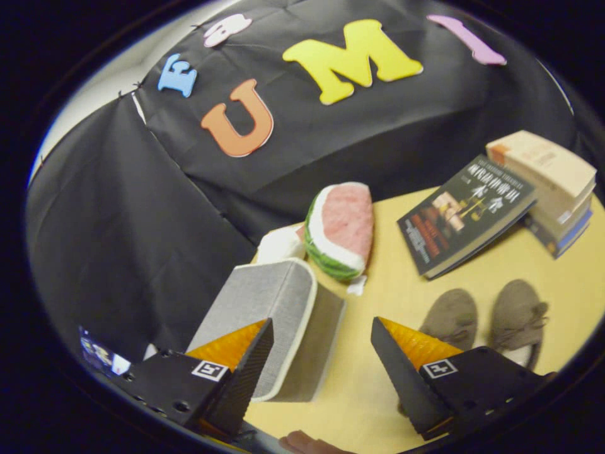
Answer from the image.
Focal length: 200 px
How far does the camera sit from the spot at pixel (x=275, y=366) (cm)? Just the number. 19.5
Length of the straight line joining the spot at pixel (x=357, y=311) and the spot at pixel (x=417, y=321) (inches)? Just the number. 4.8
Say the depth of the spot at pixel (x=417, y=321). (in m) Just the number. 0.257
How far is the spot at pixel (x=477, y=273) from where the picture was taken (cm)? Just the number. 24.5
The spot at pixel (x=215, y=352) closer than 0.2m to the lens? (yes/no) yes
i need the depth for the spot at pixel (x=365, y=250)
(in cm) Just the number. 38.2
